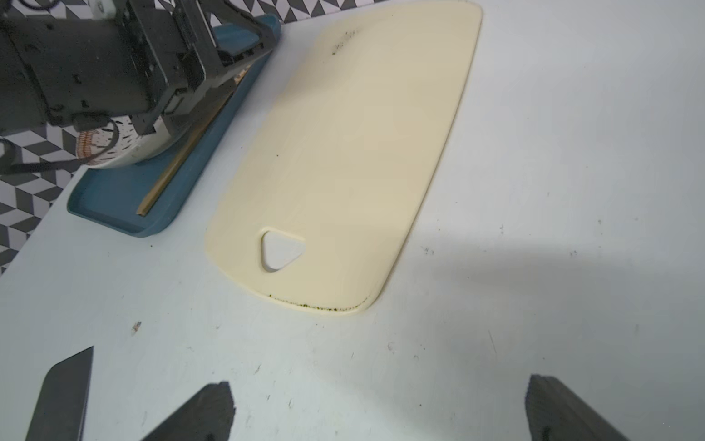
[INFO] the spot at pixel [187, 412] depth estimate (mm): 74
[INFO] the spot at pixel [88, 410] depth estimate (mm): 239
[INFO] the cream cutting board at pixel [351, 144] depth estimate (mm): 256
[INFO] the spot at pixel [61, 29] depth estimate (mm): 179
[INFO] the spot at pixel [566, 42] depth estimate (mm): 235
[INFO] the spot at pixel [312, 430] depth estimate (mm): 174
